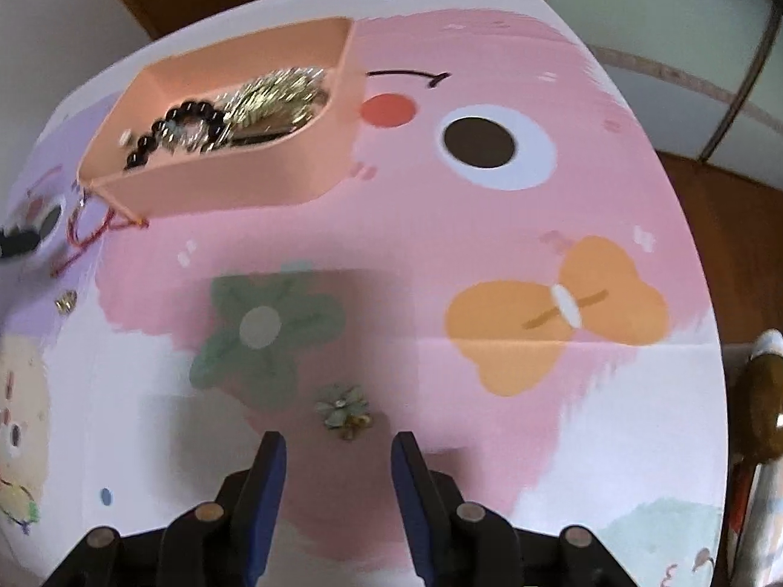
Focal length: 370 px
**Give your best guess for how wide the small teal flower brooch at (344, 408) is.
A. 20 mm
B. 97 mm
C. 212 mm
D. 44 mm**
A

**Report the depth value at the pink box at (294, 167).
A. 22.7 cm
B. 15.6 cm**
B

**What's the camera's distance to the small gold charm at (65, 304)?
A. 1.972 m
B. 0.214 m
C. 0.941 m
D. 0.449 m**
B

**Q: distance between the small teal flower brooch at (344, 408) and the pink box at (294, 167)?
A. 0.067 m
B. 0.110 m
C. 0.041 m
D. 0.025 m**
B

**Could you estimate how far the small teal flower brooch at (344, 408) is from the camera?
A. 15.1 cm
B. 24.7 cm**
A

